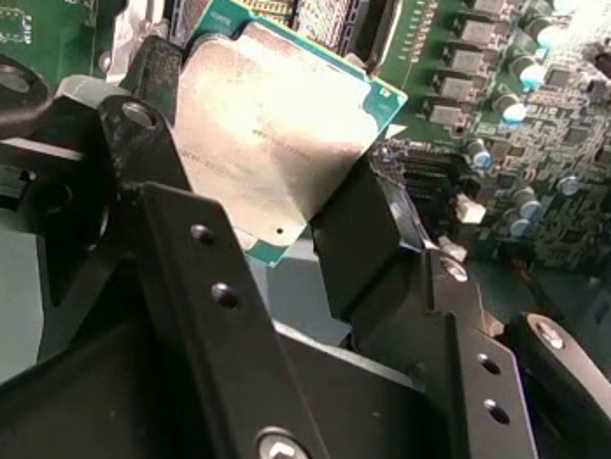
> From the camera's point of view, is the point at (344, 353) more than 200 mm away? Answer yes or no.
no
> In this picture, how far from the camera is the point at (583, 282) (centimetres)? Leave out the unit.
30.4
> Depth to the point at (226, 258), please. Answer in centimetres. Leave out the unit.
8.8
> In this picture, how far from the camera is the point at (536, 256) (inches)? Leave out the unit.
11.8
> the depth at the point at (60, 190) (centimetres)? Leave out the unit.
10.9
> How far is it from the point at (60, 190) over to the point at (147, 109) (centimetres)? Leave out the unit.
2.1
